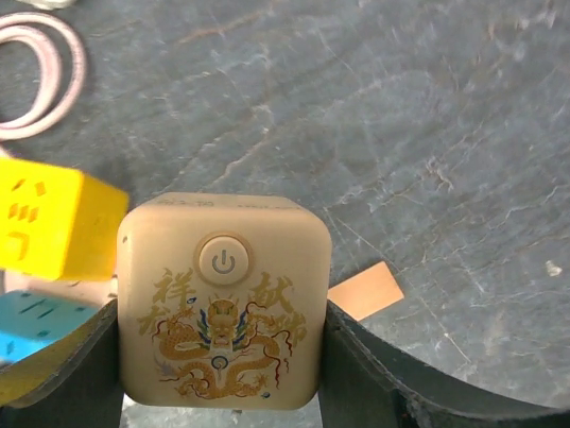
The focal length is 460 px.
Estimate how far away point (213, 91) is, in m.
0.313
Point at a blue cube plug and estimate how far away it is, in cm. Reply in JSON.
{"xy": [18, 323], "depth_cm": 25.5}
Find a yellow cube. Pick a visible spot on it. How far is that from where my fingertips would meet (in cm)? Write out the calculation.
Where the fingertips would meet: at (222, 308), depth ≈ 15.0 cm
Yellow cube: at (49, 215), depth ≈ 23.8 cm
Ahead = object depth − fingertip depth = 23.8 − 15.0 = 8.8 cm
Right of the fingertips ≈ -9.1 cm
Down from the fingertips ≈ -3.8 cm
Distance = √(ahead² + right² + down²) = √(8.8² + (-9.1)² + (-3.8)²) = 13.2 cm
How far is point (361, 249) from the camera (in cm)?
29.0
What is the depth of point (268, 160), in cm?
30.4
